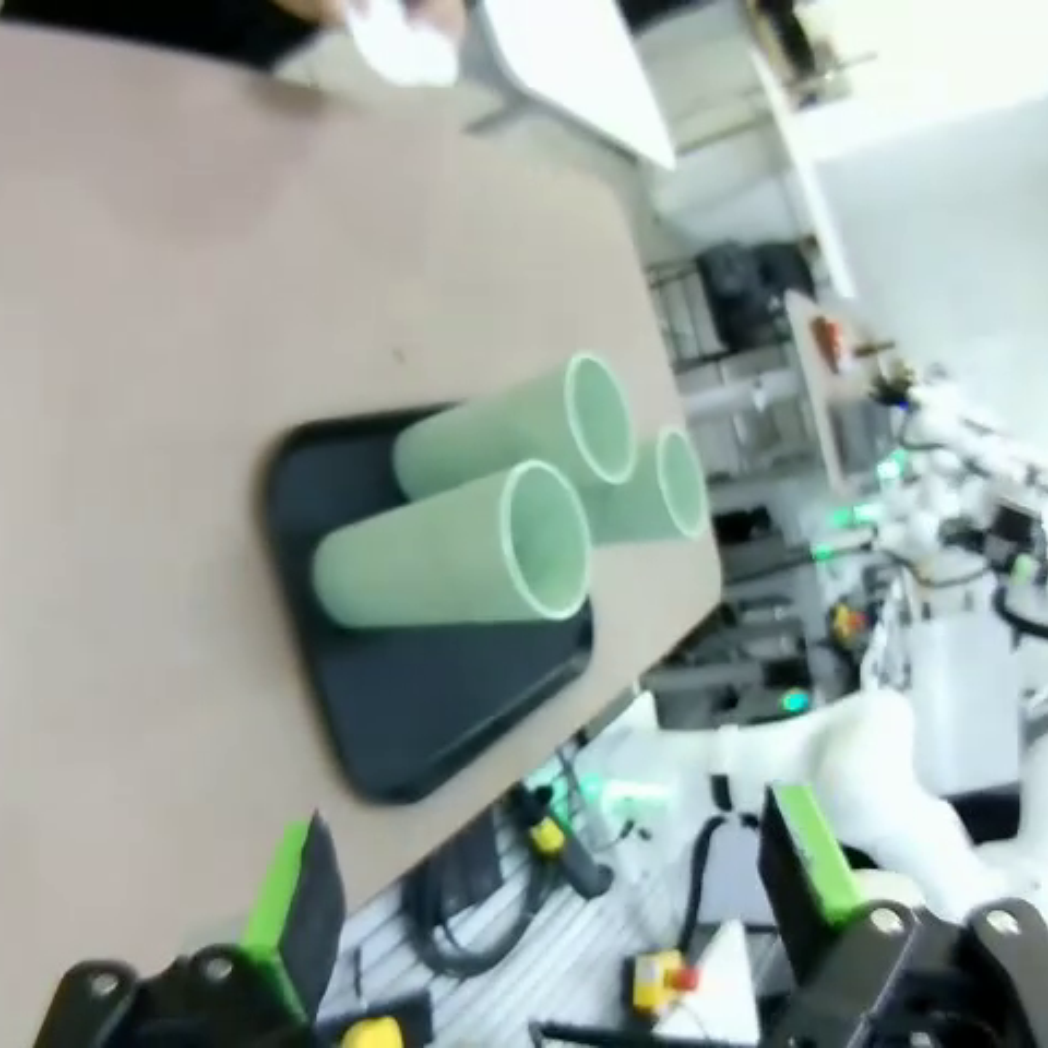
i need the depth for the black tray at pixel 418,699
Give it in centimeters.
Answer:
56.1 cm
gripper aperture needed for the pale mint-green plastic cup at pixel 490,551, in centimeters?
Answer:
7.4 cm
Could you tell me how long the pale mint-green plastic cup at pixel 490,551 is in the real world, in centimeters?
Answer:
16.9 cm
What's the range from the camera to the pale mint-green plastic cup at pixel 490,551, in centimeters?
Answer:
40.8 cm
